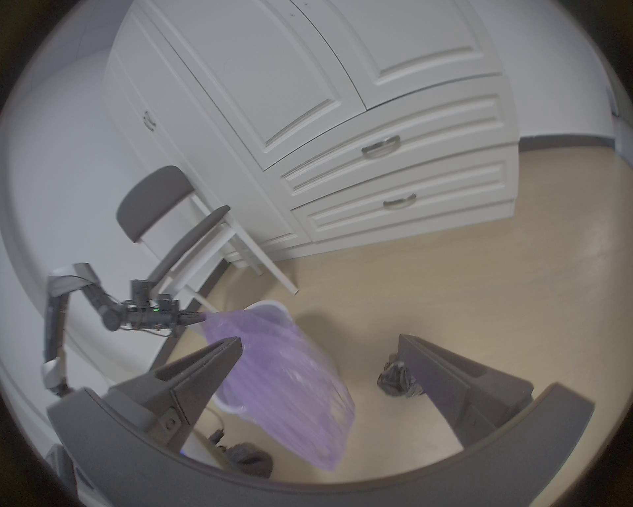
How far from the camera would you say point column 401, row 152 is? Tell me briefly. Estimated at 39.3 cm.
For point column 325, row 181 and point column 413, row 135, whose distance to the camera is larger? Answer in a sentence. Point column 325, row 181 is the farther one.
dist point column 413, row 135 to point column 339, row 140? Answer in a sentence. It comes to 20.1 cm.
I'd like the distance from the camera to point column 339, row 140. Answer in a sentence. It's roughly 42.4 cm from the lens.
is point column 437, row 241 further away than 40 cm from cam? yes
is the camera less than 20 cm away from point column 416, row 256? no
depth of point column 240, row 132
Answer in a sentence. The camera is 47.7 cm from point column 240, row 132.
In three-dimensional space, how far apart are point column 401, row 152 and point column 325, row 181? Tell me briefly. Estimated: 24.6 cm.
